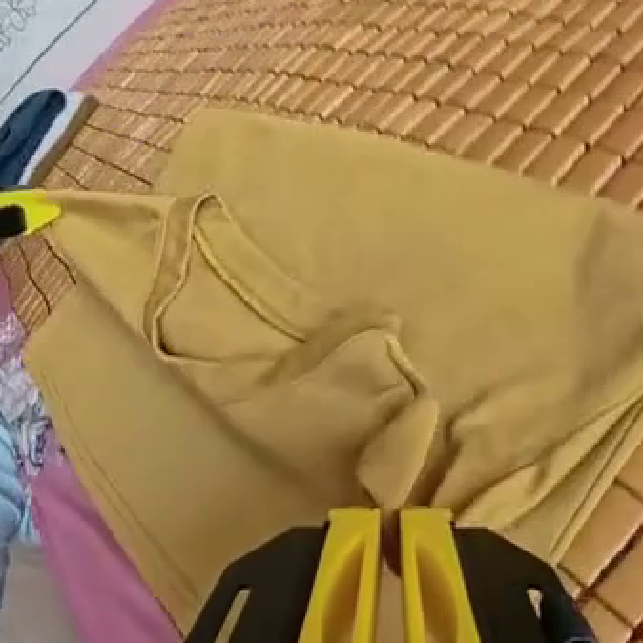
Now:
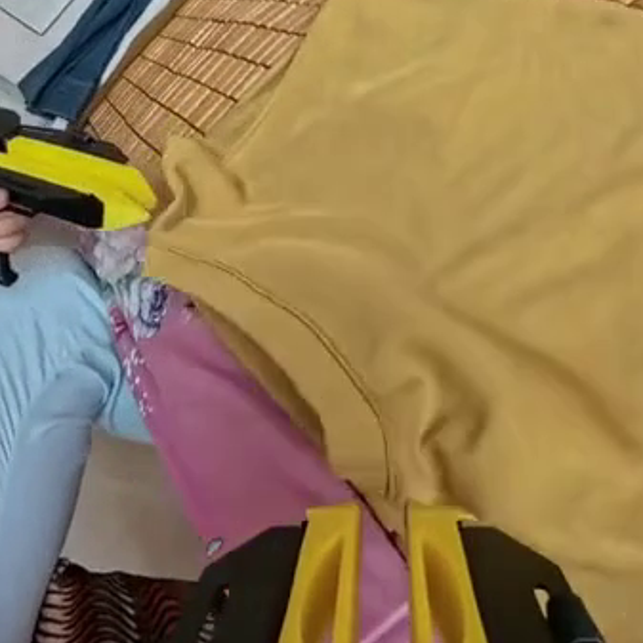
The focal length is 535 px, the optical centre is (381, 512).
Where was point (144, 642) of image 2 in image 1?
out of view
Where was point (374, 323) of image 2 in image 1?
[181, 475]
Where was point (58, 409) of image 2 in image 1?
out of view
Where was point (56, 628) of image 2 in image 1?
out of view
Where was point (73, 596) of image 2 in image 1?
out of view
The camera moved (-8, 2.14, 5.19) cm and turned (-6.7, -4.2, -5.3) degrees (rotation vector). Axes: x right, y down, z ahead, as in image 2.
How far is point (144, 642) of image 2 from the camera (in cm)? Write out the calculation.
Match in image 1: out of view, so can't triangulate
Depth by eye ≈ 42.2 cm
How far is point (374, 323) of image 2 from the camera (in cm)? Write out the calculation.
Match in image 1: (181, 475)
Lens distortion: too large to triangulate
Depth by eye ≈ 22.6 cm
